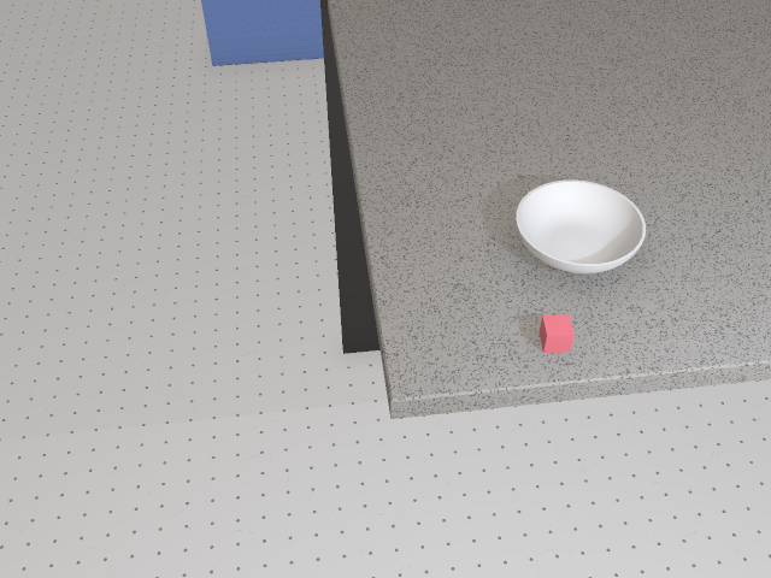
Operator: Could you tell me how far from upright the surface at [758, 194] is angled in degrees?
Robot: 90 degrees
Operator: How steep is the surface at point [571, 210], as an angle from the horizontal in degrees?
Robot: 36 degrees
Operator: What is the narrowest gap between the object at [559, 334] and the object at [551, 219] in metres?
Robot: 0.056 m
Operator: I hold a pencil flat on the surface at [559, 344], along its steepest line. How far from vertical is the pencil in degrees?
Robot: 0 degrees
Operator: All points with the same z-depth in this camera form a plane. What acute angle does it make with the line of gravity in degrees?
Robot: 47 degrees
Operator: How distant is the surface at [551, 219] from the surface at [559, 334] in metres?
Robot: 0.177 m
